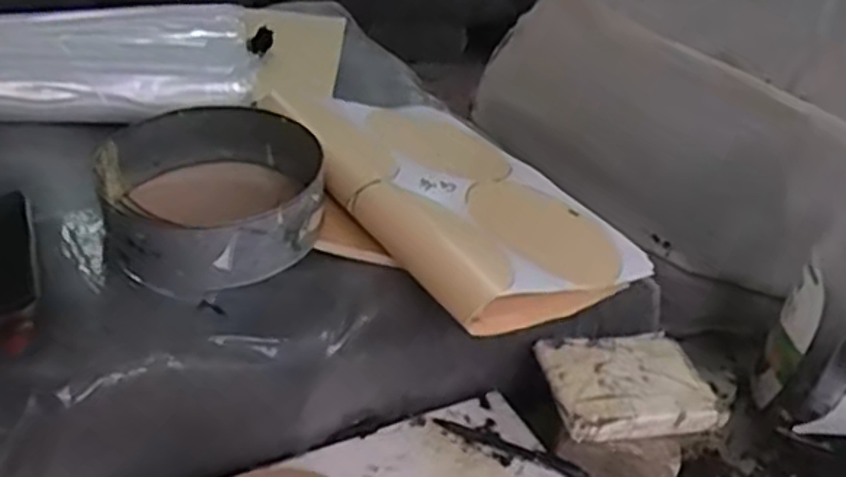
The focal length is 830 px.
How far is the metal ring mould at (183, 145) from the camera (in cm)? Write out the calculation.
Edge pixels: (97, 196), (323, 196)
True size ≈ 18.3 cm
Apparent size = 323 − 97 = 226 px
Distance = focal length × true size ÷ apparent size = 830 × 18.3 ÷ 226 = 67.2 cm
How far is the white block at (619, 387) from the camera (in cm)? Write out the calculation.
Edge pixels: (534, 346), (726, 419)
True size ≈ 17.8 cm
Apparent size = √((726 − 534)² + (419 − 346)²) = 205 px
Distance = focal length × true size ÷ apparent size = 830 × 17.8 ÷ 205 = 72.1 cm
